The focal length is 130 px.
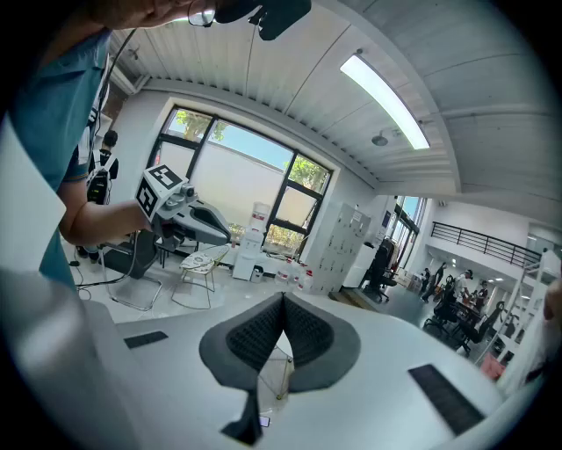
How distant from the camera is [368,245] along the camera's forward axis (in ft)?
10.148

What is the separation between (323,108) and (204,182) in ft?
8.694

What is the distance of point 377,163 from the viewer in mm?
2565

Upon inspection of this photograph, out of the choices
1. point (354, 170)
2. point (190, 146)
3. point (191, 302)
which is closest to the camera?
point (191, 302)

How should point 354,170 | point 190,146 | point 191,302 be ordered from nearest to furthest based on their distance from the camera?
1. point 191,302
2. point 190,146
3. point 354,170

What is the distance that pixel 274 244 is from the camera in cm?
324.6

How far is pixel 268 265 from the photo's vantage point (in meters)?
2.885

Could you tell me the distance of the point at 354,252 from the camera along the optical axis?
293.9 cm

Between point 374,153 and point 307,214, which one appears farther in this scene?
point 307,214

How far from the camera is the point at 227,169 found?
8.438 feet

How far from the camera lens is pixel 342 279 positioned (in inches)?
119.11

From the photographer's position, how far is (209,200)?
2.583 m

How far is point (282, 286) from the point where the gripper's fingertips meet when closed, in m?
2.941

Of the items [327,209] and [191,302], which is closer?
[191,302]

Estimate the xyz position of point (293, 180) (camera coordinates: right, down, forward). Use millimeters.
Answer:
(239, -1109, 3062)

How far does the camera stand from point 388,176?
9.148ft

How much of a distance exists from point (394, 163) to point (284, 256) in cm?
334.3

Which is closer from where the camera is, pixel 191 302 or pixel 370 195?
pixel 191 302

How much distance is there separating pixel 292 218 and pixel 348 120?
2343mm

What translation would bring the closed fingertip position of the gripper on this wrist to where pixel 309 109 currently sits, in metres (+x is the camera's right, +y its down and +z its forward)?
(0.453, -2.087, 1.724)

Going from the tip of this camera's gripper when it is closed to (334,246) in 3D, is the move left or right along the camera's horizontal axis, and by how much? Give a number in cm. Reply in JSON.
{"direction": "right", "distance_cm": 107.9}

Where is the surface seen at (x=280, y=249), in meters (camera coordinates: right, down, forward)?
(-0.081, 0.563, 3.323)

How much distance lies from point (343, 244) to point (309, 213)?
1.163 metres

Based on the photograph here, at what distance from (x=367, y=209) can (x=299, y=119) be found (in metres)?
2.971

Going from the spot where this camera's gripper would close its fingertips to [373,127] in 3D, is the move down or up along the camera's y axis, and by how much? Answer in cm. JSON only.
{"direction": "up", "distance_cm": 166.1}

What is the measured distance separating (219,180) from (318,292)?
11.000 ft

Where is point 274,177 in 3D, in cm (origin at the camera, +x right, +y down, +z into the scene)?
(-21.2, -111.3, 289.9)
